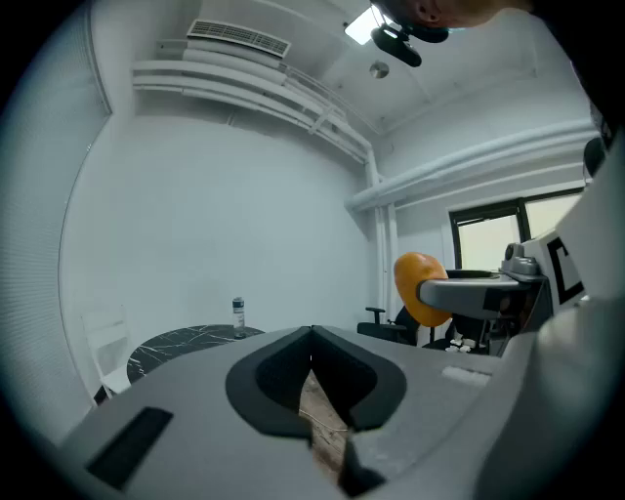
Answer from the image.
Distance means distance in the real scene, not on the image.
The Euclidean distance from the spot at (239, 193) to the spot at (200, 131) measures 0.84 metres.
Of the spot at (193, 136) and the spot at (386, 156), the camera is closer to the spot at (193, 136).
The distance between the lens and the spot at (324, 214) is 1.77 metres.
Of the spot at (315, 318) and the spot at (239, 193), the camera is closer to the spot at (239, 193).
